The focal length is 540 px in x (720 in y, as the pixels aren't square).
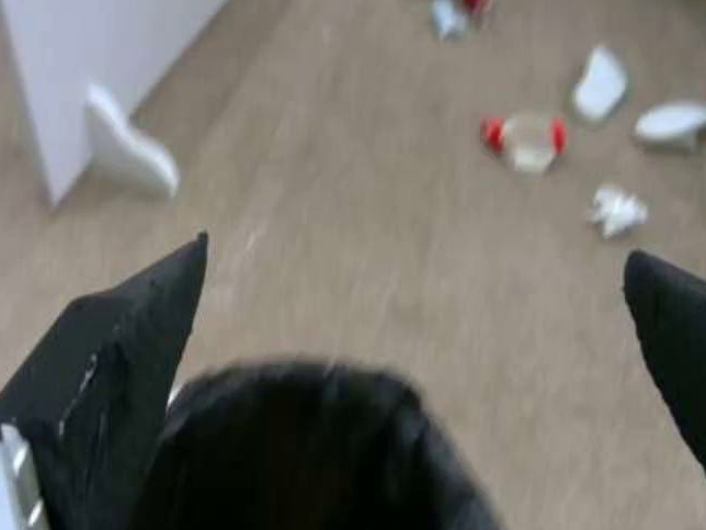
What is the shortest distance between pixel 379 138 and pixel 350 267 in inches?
11.19

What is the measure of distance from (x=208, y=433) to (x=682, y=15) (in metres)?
1.750

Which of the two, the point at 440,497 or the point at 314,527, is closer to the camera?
the point at 440,497

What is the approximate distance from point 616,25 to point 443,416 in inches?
47.11

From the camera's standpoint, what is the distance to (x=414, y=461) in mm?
315

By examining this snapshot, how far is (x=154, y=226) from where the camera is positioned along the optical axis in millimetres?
825

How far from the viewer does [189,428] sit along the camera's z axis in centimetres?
33.6

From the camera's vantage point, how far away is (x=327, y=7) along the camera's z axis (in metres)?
1.339

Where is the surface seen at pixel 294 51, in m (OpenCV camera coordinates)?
(-0.128, -0.356, 1.193)

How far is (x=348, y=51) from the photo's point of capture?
1219mm

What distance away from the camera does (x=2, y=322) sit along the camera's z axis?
69.4 cm

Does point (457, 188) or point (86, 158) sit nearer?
point (86, 158)

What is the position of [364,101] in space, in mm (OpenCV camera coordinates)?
(25, -251, 1099)

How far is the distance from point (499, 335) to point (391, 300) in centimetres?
15.9

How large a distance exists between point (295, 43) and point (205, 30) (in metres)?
0.199

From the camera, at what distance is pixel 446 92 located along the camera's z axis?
115.0cm

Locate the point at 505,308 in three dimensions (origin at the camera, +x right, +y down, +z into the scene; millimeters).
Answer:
(230, 49, 793)

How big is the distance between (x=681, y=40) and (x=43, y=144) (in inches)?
61.61

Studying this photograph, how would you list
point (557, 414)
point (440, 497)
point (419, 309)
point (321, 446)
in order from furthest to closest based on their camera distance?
point (419, 309) > point (557, 414) > point (321, 446) > point (440, 497)

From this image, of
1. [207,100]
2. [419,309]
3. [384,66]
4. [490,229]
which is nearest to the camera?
[419,309]

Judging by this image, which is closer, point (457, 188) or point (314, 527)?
point (314, 527)

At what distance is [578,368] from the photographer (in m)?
0.737

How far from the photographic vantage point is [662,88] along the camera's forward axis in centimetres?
126.7
